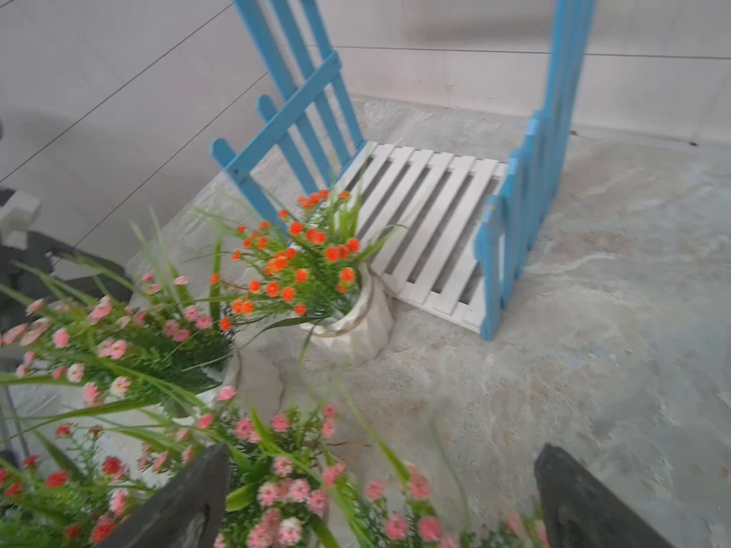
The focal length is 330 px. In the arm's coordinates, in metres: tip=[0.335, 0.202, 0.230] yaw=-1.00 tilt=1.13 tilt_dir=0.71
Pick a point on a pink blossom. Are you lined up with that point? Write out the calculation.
Pink blossom: at (430, 528)
Going straight down, the gripper lands at: (426, 488)
Gap right in the image ≈ -0.001 m
Gap up in the image ≈ -0.014 m
Image right, in the arm's axes = (cos(yaw), sin(yaw)) = (cos(-1.00), sin(-1.00)) = (0.540, -0.841)
Image up, in the arm's axes = (-sin(yaw), cos(yaw)) = (0.841, 0.540)
Move = gap right × image right + gap up × image up = -0.001 × (0.540, -0.841) + (-0.014) × (0.841, 0.540) = (-0.012, -0.007) m
Target = tip + move = (0.335, 0.202) + (-0.012, -0.007) = (0.323, 0.195) m
Distance to move = √((-0.012)² + (-0.007)²) = 0.014 m
Lined up (within 0.02 m)? 0.014 < 0.02, so yes
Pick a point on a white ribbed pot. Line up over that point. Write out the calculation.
White ribbed pot: at (352, 338)
Going straight down, the gripper lands at: (426, 488)
Gap right in the image ≈ -0.078 m
Gap up in the image ≈ 0.123 m
Image right, in the arm's axes = (cos(yaw), sin(yaw)) = (cos(-1.00), sin(-1.00)) = (0.540, -0.841)
Image up, in the arm's axes = (-sin(yaw), cos(yaw)) = (0.841, 0.540)
Move = gap right × image right + gap up × image up = -0.078 × (0.540, -0.841) + 0.123 × (0.841, 0.540) = (0.061, 0.132) m
Target = tip + move = (0.335, 0.202) + (0.061, 0.132) = (0.396, 0.334) m
Distance to move = √(0.061² + 0.132²) = 0.145 m
Lined up to begin with (within 0.02 m)? 0.145 ≥ 0.02, so no
